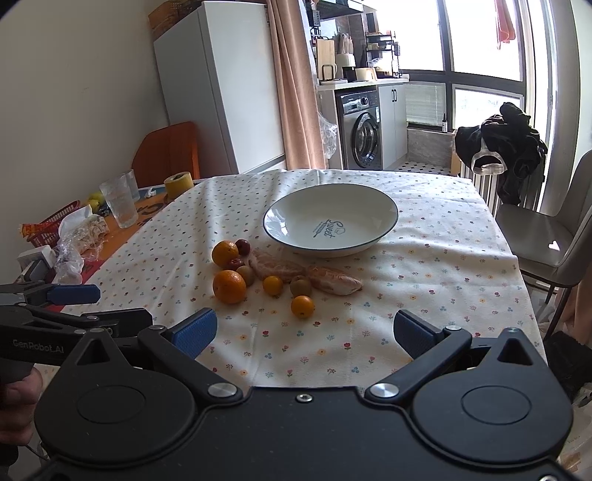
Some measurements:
The z-distance from the camera to the surface at (459,147) is 1086 millimeters.
The estimated distance from the surface at (497,205) to the surface at (360,352) is 1276 millimeters.
The range from the camera to the surface at (218,341) is 282 millimeters.
Between the surface at (89,317) and the surface at (92,138), the distance is 1423 millimeters.
